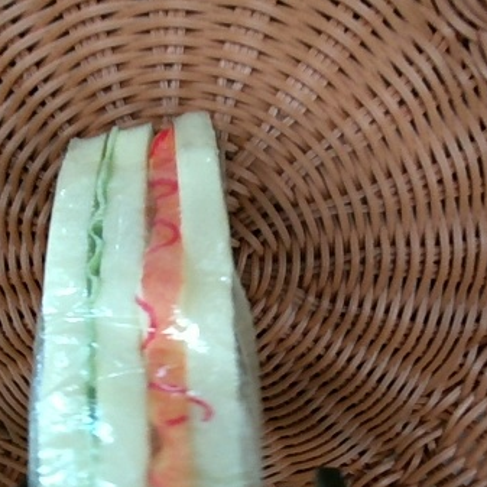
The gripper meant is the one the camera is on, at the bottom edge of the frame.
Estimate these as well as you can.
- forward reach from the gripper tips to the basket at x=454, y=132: 3 cm.
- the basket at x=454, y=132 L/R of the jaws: Right.
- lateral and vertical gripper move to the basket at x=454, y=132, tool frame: Right by 8 cm, up by 10 cm.
